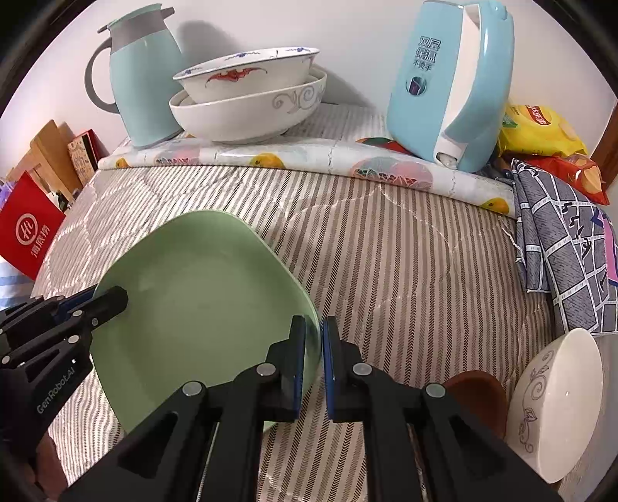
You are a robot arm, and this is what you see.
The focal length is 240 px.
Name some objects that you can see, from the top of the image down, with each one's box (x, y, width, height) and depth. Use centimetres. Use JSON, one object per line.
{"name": "white bowl", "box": [173, 47, 146, 56], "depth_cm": 16.2}
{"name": "white bowl", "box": [170, 69, 156, 74], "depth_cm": 19.2}
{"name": "red snack bag", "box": [356, 137, 57, 19], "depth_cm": 26.0}
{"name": "brown bowl", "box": [444, 371, 64, 68], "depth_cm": 10.8}

